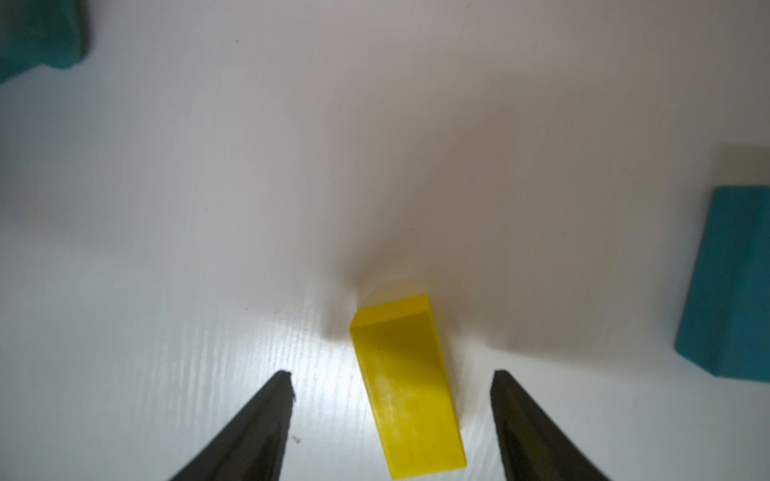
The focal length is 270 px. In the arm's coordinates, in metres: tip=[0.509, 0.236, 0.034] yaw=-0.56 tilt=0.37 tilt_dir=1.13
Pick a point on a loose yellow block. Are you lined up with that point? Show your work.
Loose yellow block: pixel (406, 383)
Spot straight below the gripper: (389, 383)
Offset right in the image: about 0.007 m
Offset up in the image: about 0.000 m
Image right, in the arm's axes = (cos(yaw), sin(yaw)) = (cos(-0.56), sin(-0.56)) = (0.847, -0.531)
Image up, in the arm's axes = (-sin(yaw), cos(yaw)) = (0.531, 0.847)
Move = offset right * image right + offset up * image up = 0.007 * (0.847, -0.531) + 0.000 * (0.531, 0.847) = (0.006, -0.004) m
Target = tip + move = (0.509, 0.236) + (0.006, -0.004) = (0.515, 0.232) m
Distance to move = sqrt(0.006^2 + (-0.004)^2) = 0.007 m
Lined up (within 0.02 m)? 0.007 < 0.02, so yes
